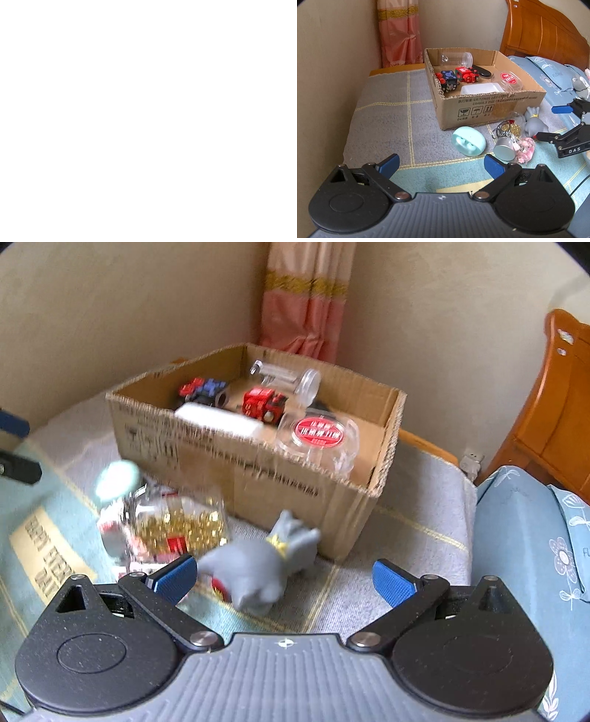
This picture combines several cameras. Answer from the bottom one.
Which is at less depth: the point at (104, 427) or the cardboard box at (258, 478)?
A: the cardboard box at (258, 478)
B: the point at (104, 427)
A
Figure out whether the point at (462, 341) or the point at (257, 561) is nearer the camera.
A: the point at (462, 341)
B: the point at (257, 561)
B
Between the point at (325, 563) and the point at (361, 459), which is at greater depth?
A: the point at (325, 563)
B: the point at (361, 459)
B
